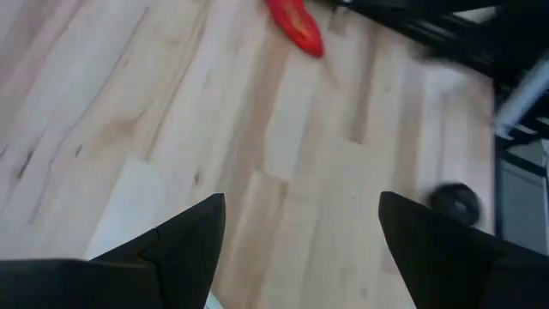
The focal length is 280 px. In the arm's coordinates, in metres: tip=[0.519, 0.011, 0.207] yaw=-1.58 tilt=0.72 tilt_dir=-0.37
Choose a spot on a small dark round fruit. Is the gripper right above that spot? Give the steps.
Small dark round fruit: at (455, 201)
Where the gripper would land: (230, 232)
Gap right in the image: about 0.265 m
Gap up in the image: about 0.037 m
Image right, in the arm's axes = (cos(yaw), sin(yaw)) = (cos(-1.58), sin(-1.58)) = (-0.009, -1.000)
Image up, in the arm's axes = (-sin(yaw), cos(yaw)) = (1.000, -0.009)
Move = gap right * image right + gap up * image up = 0.265 * (-0.009, -1.000) + 0.037 * (1.000, -0.009) = (0.035, -0.265) m
Target = tip + move = (0.519, 0.011) + (0.035, -0.265) = (0.554, -0.254) m
Length of the move = sqrt(0.035^2 + (-0.265)^2) = 0.267 m
Lined up (within 0.02 m)? 0.267 >= 0.02, so no
